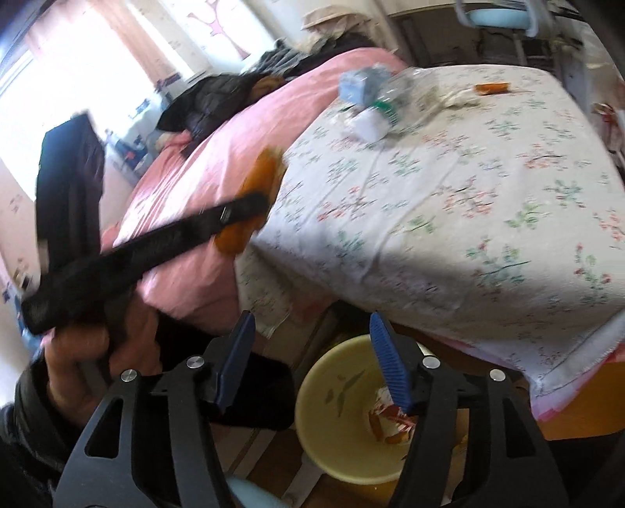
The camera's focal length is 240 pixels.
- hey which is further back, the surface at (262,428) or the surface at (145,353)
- The surface at (262,428)
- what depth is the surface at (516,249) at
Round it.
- Around 12 cm
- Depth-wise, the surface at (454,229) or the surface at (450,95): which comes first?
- The surface at (454,229)
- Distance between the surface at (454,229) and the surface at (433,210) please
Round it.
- Around 3 cm
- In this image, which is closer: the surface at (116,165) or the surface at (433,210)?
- The surface at (433,210)
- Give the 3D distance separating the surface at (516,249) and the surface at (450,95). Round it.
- Around 26 cm
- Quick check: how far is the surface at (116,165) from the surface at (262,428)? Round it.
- Around 152 cm
